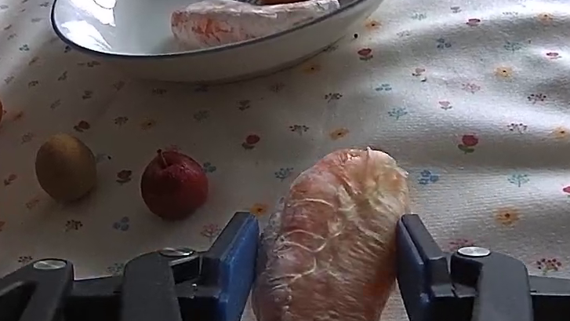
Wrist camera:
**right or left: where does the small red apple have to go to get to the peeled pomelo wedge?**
right

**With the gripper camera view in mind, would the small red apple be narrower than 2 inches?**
yes

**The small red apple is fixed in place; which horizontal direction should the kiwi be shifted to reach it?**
right

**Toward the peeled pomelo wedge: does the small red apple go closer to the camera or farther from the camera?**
closer

